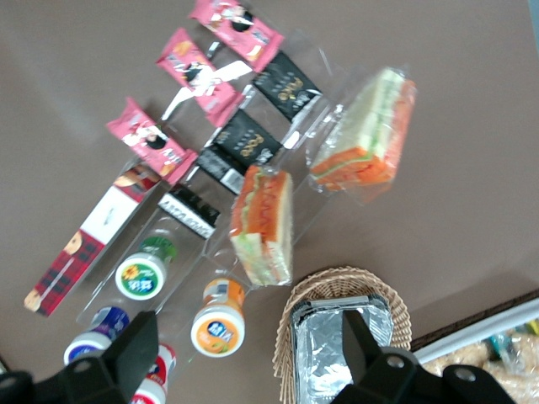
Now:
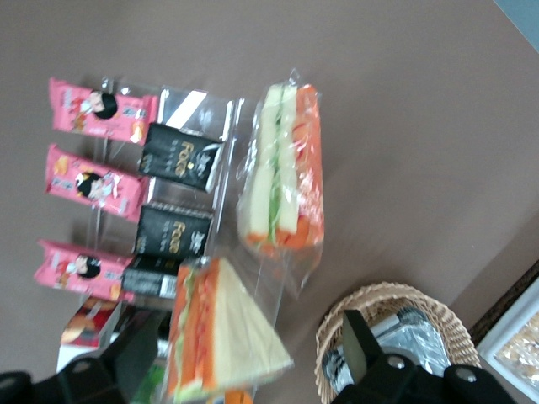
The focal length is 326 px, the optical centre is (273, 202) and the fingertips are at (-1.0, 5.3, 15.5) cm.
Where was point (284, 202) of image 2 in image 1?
[381, 141]
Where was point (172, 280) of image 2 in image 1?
[235, 174]
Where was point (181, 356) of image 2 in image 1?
[247, 217]
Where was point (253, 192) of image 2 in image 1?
[364, 123]
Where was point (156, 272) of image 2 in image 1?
[226, 162]
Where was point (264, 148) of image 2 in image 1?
[375, 103]
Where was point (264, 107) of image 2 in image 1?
[380, 78]
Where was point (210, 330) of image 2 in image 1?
[275, 209]
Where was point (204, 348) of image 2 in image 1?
[268, 218]
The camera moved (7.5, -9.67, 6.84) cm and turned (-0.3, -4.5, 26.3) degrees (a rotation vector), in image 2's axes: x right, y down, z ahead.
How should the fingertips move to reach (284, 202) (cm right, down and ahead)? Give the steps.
Match in image 1: (381, 141)
Lens distortion: small
With the camera's turn undone = (381, 141) rotated by (0.3, 4.5, -26.3) degrees = (369, 89)
Disparity in y = 89 - 202 = -113 px
Pixels from centre = 89 - 202 = -113 px
Depth = (focal length * move down - pixels from centre * move ahead) / disparity = (326 * (-9.67) - (-113) * 6.84) / (-113) = (-3152.42 - (-772.92)) / (-113) = -2379.5 / (-113) = 21.1 cm
Right of the camera = (x - centre x) * depth / focal length = (284 - 273) * 21.1 / 326 = 0.7 cm
Down from the camera = (y - centre y) * depth / focal length = (202 - 202) * 21.1 / 326 = 0.0 cm
Offset = (right, down, depth) - fingertips = (0.7, 0.0, 21.1) - (-1.0, 5.3, 15.5) = (1.7, -5.3, 5.6) cm
Between the fingers? no
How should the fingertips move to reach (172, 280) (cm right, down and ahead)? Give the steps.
Match in image 1: (235, 174)
Lens distortion: small
With the camera's turn undone = (235, 174) rotated by (0.3, 4.5, -26.3) degrees = (251, 186)
Disparity in y = 186 - 280 = -94 px
Pixels from centre = 186 - 202 = -16 px
Depth = (focal length * move down - pixels from centre * move ahead) / disparity = (326 * (-9.67) - (-16) * 6.84) / (-94) = (-3152.42 - (-109.44)) / (-94) = -3042.98 / (-94) = 32.4 cm
Right of the camera = (x - centre x) * depth / focal length = (172 - 273) * 32.4 / 326 = -10.0 cm
Down from the camera = (y - centre y) * depth / focal length = (280 - 202) * 32.4 / 326 = 7.8 cm
Offset = (right, down, depth) - fingertips = (-10.0, 7.8, 32.4) - (-1.0, 5.3, 15.5) = (-9.0, 2.5, 16.9) cm
Between the fingers? no
